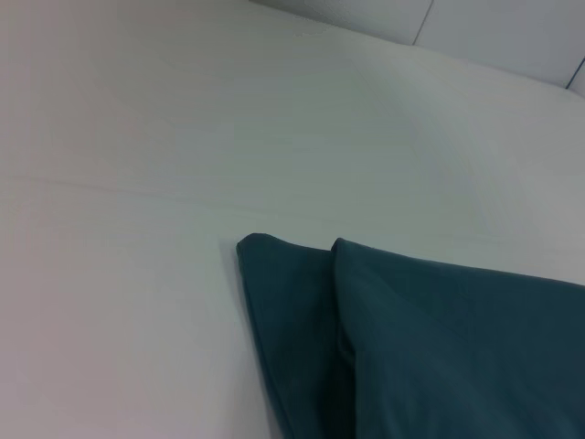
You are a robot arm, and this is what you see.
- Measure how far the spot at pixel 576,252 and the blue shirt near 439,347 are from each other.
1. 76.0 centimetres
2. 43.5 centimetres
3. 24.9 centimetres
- 3
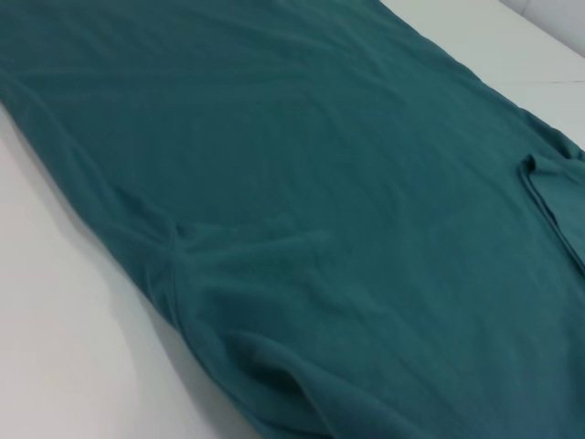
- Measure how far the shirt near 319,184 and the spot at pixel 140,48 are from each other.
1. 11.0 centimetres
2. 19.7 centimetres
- 2
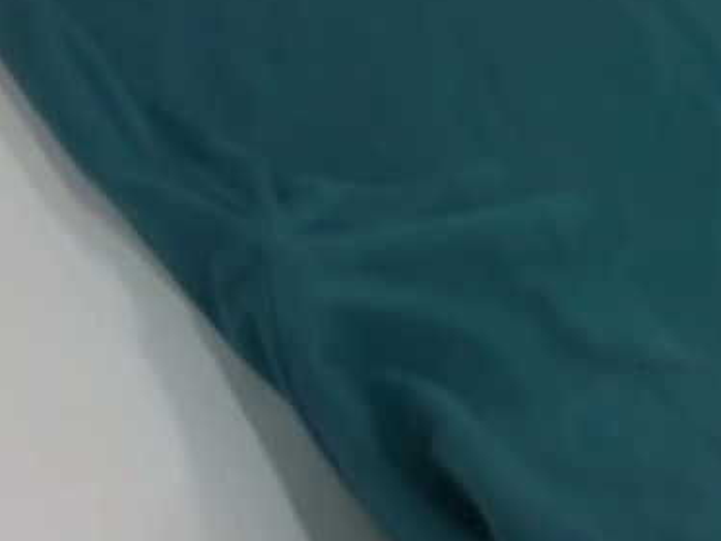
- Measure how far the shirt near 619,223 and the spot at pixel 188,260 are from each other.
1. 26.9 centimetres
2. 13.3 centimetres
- 2
